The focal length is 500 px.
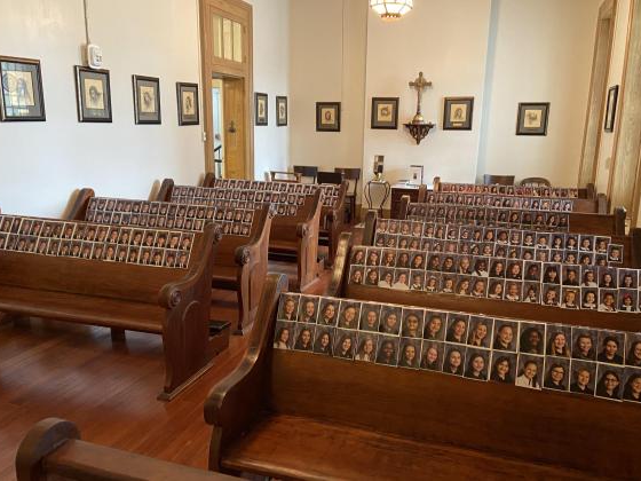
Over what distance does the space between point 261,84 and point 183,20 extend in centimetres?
226

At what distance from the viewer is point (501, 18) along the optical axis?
7.36 meters

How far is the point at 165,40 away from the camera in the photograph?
519 centimetres

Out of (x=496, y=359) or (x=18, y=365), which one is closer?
(x=496, y=359)

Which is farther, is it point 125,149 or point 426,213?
point 125,149

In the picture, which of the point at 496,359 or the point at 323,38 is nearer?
the point at 496,359

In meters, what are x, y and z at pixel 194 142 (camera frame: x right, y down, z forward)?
(-1.47, -1.14, 5.83)

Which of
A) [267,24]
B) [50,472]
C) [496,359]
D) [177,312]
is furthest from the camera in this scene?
[267,24]

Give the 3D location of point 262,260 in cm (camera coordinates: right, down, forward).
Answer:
(-44, 15, 384)

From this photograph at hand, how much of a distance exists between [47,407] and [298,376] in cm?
166

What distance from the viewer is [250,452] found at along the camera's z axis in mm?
1521

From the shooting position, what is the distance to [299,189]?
5319mm

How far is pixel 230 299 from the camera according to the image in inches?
171

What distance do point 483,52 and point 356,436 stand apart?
6948 mm

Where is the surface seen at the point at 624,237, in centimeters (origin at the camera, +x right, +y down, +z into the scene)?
(177, -2, 286)

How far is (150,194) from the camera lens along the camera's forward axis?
521 cm

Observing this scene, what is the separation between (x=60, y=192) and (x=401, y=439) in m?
3.67

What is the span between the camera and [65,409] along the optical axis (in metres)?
2.60

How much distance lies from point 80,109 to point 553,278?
154 inches

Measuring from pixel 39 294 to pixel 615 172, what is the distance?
4.90 meters

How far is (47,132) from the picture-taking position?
3979 millimetres

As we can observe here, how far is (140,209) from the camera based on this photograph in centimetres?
420

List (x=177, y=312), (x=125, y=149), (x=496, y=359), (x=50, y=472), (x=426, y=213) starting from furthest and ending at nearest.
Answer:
1. (x=125, y=149)
2. (x=426, y=213)
3. (x=177, y=312)
4. (x=496, y=359)
5. (x=50, y=472)
